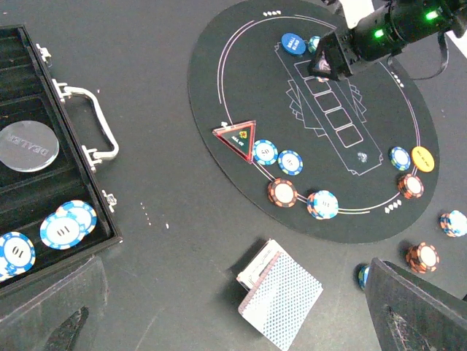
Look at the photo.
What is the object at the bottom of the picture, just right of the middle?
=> A deck of cards.
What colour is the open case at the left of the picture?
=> The open case is black.
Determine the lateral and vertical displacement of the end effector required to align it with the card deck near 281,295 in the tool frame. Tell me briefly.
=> 5.0 centimetres right and 18.7 centimetres down, then it's aligned.
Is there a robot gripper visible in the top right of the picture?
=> Yes, a dark robot gripper with green lights is visible there.
